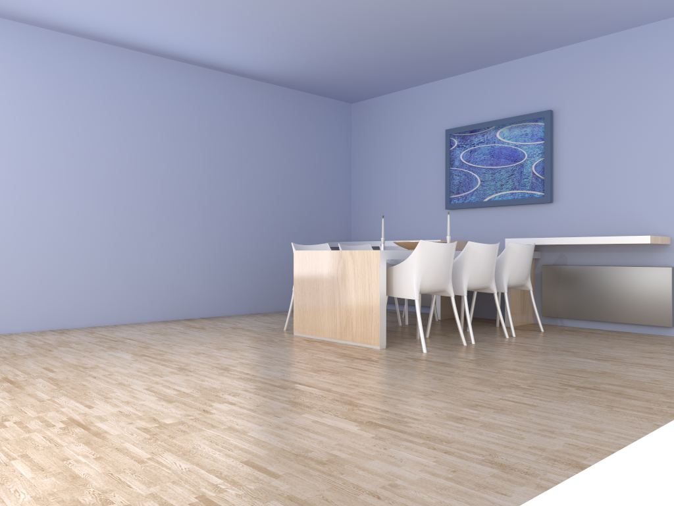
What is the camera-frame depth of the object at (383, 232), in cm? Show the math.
Opposite edges: (383, 216), (382, 250)
True span across the line of sight ≈ 32.2 cm
Span in the image = √((383 - 382)² + (250 - 216)²) = 34 px
Focal length ≈ 580 px
Depth = focal length × true span / span in the image = 580 × 32.2 / 34 = 549.3 cm
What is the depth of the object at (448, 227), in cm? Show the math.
Opposite edges: (448, 211), (448, 243)
True span across the line of sight ≈ 27.5 cm
Span in the image = 243 - 211 = 32 px
Depth = focal length × true span / span in the image = 580 × 27.5 / 32 = 498.4 cm
